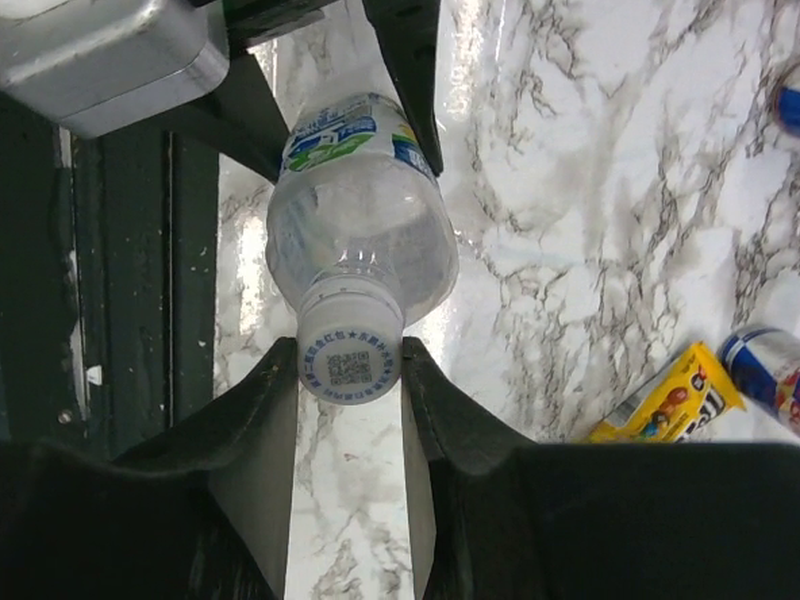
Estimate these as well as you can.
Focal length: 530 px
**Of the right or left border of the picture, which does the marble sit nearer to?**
Right.

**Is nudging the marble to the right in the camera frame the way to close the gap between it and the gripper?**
No.

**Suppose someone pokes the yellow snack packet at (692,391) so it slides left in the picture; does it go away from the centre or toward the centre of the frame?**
Toward the centre.

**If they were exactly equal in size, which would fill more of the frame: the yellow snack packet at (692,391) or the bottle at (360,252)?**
The bottle.

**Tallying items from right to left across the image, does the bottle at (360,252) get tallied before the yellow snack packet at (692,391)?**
No.

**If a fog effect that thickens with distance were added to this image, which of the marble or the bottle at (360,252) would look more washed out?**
The marble.

